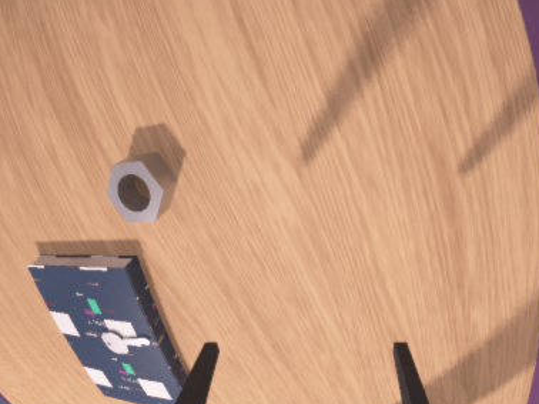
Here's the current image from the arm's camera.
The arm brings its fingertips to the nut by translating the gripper 11.6 centimetres left, 5.2 centimetres up and 7.3 centimetres forward.
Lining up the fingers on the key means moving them 16.5 centimetres left and 7.7 centimetres down.
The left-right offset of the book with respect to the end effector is 15.3 centimetres left.
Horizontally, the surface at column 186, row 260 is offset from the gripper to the left.
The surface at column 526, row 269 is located 17.3 centimetres from the end effector's fingertips.
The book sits 22.8 centimetres from the camera.
